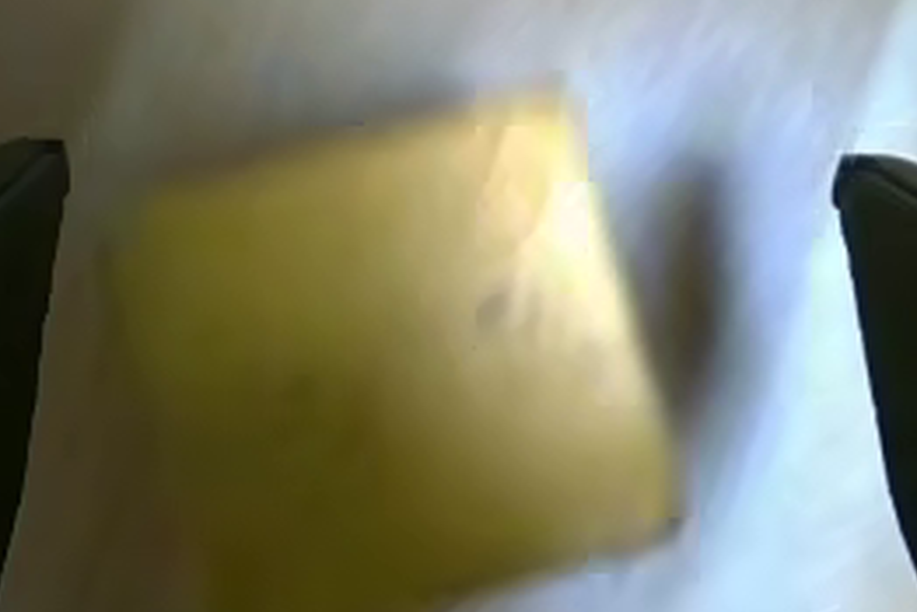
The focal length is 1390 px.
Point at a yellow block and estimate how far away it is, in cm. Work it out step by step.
Location: (393, 396)
Opposite edges: (160, 448), (635, 317)
Size in pixels = √((635 − 160)² + (448 − 317)²) = 493 px
Physical size ≈ 4.0 cm
Depth = focal length × physical size / size in pixels = 1390 × 4.0 / 493 = 11.3 cm
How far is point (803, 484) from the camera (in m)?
0.15
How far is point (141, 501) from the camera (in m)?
0.15
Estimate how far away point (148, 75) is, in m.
0.15
